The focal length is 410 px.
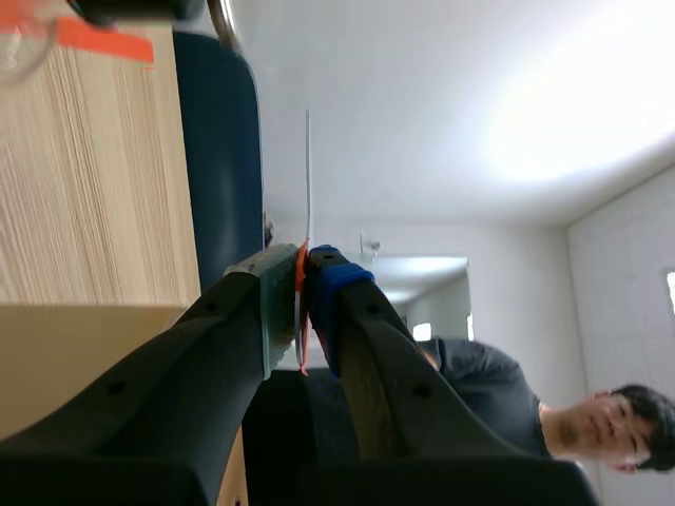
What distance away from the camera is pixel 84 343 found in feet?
0.573

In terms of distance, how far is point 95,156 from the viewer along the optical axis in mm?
302

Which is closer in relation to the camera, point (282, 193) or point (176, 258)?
point (176, 258)

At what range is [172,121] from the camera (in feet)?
1.468

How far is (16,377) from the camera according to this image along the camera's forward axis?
0.503 feet

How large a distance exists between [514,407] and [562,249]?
1.990m

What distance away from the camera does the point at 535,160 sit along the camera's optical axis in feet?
6.233

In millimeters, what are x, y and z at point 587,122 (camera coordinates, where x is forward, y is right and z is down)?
(1609, 962, -502)

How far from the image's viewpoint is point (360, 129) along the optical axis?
1.679 metres

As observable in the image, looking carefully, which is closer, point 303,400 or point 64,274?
point 64,274

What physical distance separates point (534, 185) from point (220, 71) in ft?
6.561

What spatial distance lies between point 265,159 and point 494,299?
165.2 centimetres

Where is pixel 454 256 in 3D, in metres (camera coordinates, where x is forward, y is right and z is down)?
(2.661, 0.709, 0.043)

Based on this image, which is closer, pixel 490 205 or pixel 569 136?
pixel 569 136

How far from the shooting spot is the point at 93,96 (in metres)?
0.298

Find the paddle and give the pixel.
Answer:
[308, 170]

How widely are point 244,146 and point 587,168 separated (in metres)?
1.921

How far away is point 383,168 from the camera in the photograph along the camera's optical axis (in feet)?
6.561

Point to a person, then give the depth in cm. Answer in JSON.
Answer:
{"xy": [575, 430], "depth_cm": 94.3}
